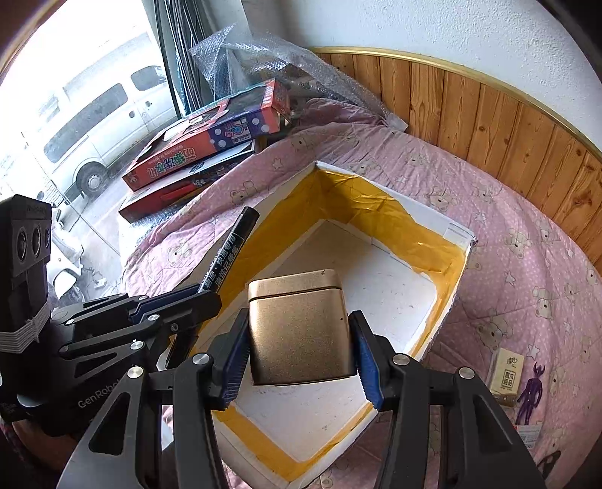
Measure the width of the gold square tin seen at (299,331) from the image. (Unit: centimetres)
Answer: 4.4
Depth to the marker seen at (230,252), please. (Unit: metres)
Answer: 0.157
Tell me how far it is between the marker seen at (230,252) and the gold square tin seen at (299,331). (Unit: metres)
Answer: 0.085
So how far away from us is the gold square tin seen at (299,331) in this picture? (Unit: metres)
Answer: 0.097
